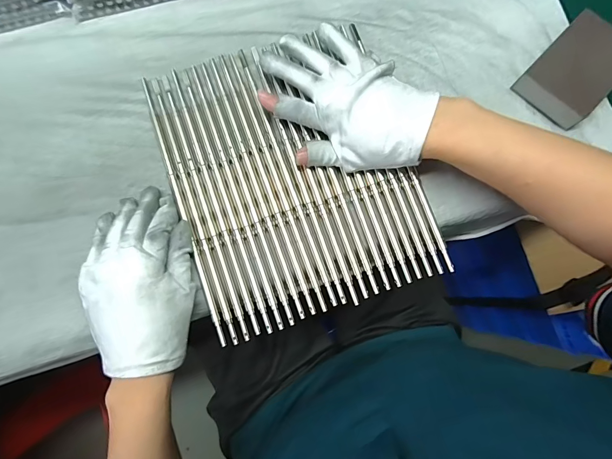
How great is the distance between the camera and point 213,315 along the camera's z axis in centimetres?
28.8

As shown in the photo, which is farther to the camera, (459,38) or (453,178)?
(459,38)

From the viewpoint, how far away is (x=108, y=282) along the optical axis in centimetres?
26.0

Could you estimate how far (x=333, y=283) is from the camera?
0.297 meters

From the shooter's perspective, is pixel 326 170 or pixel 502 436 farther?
pixel 326 170

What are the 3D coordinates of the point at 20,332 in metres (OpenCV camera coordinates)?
(-0.239, 0.086, 0.285)

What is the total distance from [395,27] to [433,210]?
0.646 ft

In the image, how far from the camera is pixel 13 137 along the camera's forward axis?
323mm

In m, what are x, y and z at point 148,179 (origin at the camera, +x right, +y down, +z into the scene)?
(-0.148, -0.047, 0.320)

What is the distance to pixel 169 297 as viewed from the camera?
26.4 centimetres

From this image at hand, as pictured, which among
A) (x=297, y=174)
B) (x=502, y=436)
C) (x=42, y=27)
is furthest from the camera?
(x=42, y=27)

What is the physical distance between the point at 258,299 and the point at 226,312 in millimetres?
28

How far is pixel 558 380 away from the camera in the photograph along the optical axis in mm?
204

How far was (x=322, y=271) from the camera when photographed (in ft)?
0.980

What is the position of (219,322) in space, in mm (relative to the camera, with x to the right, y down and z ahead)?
(-73, 78, 288)

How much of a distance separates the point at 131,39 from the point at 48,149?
13.6 cm

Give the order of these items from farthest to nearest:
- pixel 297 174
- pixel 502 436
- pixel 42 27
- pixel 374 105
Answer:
pixel 42 27 > pixel 297 174 > pixel 374 105 > pixel 502 436

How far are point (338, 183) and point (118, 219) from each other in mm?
196

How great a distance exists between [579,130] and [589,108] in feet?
0.084

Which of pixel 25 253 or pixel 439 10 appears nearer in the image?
pixel 25 253

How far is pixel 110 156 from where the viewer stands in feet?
1.059

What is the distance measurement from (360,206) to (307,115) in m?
0.094

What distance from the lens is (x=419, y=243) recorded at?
1.003 feet
